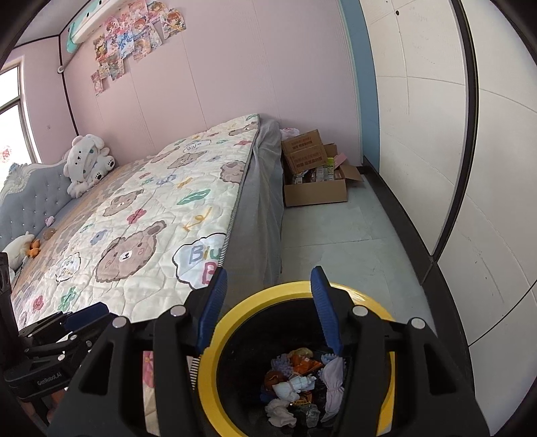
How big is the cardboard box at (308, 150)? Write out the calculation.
Real span ≈ 27.0 cm
Edges: (285, 159), (322, 145)
Apparent span = sqrt((322 - 285)^2 + (159 - 145)^2) = 40 px
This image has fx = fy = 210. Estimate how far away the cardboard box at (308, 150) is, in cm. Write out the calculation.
Distance from the camera = focal length * real span / apparent span = 210 * 27.0 / 40 = 141.8 cm
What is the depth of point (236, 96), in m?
1.370
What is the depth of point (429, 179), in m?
0.602
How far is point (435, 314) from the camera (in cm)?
55.8
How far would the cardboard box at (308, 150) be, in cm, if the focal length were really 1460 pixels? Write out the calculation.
Distance from the camera = focal length * real span / apparent span = 1460 * 27.0 / 40 = 985.5 cm
